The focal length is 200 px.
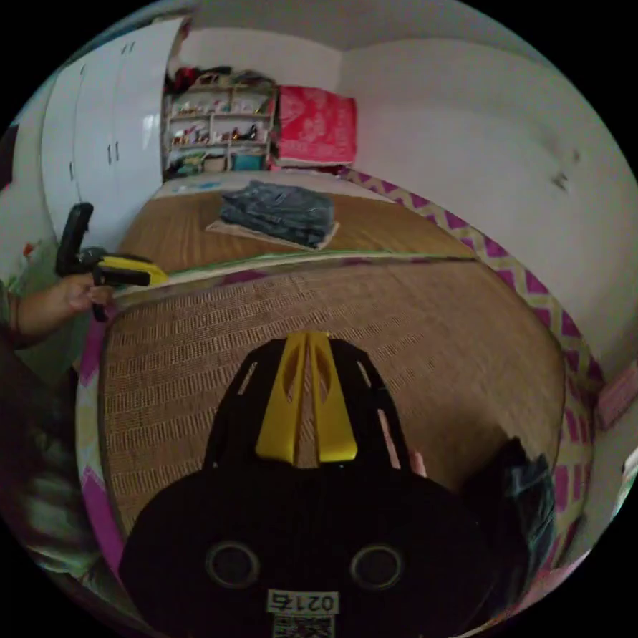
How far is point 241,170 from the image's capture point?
188.2cm

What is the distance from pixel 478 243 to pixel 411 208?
675 millimetres

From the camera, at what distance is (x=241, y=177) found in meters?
1.477

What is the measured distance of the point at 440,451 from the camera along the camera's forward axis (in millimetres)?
259

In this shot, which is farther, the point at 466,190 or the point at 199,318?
the point at 466,190

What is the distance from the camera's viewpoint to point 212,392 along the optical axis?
272 mm

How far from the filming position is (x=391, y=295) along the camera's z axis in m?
0.533

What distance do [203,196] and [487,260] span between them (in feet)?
6.115

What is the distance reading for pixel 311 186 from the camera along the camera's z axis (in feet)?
4.660

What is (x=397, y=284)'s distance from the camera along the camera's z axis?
0.581 metres

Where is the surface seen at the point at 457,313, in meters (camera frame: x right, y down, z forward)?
(0.435, -0.021, 0.551)

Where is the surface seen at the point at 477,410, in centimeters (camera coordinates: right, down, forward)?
(33.8, 18.6, 32.5)

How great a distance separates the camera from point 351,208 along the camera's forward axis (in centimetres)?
108.7

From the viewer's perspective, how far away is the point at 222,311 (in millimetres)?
385

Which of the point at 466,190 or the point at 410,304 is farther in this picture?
the point at 466,190

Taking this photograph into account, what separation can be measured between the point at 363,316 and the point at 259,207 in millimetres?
548

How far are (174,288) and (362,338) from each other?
17.67 inches

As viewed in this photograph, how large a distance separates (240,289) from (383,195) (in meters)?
1.936

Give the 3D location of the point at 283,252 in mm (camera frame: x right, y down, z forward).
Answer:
(-104, -196, 574)

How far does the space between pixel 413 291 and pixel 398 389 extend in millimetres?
348

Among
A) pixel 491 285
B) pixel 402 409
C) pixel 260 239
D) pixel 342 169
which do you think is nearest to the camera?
pixel 402 409

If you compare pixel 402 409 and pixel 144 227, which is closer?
pixel 402 409

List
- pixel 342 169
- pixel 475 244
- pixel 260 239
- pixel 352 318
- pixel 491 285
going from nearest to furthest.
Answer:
pixel 352 318 → pixel 260 239 → pixel 491 285 → pixel 475 244 → pixel 342 169
